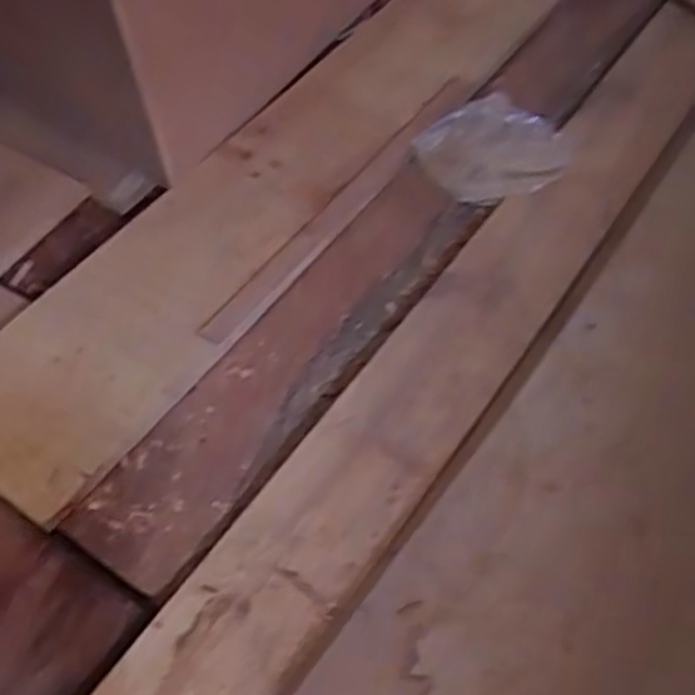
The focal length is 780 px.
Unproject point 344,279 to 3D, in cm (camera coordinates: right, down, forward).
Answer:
(-0.3, -9.4, 109.4)

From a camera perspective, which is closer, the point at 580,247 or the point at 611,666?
the point at 611,666

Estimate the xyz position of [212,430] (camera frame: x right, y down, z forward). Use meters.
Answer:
(-0.163, 0.100, 0.947)

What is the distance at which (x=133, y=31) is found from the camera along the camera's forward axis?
1068 mm

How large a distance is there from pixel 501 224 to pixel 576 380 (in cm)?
30.4

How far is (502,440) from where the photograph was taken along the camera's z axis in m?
0.89

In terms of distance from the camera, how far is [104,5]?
3.747 ft

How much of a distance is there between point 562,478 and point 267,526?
0.33 metres

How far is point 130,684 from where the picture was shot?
0.76 m

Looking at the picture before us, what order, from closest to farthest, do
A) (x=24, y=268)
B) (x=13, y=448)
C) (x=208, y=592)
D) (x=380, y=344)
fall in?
(x=208, y=592), (x=13, y=448), (x=380, y=344), (x=24, y=268)

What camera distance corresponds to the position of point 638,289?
1013mm

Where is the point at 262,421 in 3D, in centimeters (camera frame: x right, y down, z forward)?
(-10.4, 9.0, 95.3)

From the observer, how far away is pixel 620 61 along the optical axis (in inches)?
53.72

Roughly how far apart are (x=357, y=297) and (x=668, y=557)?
0.51 metres

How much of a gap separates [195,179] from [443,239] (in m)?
0.38

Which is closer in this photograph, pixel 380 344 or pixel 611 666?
pixel 611 666

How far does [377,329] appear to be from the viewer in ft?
3.38

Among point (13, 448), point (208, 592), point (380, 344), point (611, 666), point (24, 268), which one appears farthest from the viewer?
point (24, 268)

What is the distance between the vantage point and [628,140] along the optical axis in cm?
118.6

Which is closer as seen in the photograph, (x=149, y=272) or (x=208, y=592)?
(x=208, y=592)

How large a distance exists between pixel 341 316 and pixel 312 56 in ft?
1.93

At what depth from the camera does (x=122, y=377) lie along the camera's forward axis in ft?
3.25

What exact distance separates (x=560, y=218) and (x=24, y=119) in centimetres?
90.3
